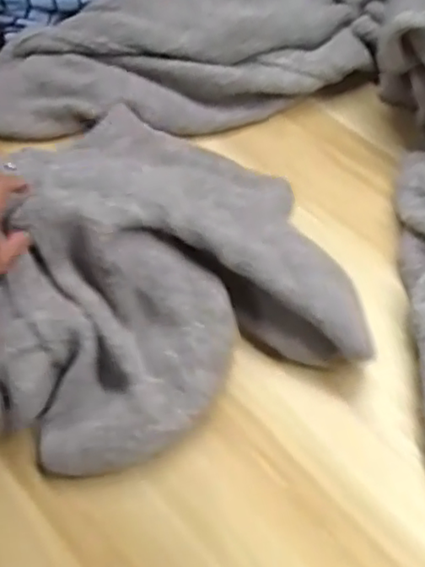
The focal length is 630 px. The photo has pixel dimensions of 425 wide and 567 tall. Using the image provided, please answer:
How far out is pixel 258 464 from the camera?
618 mm

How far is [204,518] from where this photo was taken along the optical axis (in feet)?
1.957

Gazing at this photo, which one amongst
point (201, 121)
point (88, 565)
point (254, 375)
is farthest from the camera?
point (201, 121)

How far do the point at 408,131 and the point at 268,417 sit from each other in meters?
0.429

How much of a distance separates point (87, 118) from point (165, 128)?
101mm

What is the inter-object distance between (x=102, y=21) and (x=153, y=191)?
31.7 cm

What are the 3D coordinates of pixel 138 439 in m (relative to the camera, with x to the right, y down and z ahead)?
(-0.070, 0.148, 0.610)

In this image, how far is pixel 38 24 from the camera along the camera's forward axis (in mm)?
863

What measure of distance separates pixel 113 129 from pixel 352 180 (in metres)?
0.301

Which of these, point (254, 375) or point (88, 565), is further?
point (254, 375)

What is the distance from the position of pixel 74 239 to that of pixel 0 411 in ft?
0.591

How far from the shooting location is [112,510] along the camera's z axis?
1.984 feet

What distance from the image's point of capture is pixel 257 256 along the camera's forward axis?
63.2 centimetres

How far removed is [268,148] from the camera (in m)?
0.812

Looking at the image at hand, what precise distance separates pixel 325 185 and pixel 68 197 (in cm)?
32.6

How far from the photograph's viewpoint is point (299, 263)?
62.3 centimetres

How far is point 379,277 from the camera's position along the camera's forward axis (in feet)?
2.366

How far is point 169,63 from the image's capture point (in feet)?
2.626

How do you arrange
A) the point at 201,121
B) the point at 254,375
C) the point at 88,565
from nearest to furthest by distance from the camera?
the point at 88,565 → the point at 254,375 → the point at 201,121

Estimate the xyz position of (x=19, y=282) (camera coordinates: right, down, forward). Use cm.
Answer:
(-19.7, -0.2, 64.8)

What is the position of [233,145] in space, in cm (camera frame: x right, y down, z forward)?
(2.7, -17.9, 81.7)
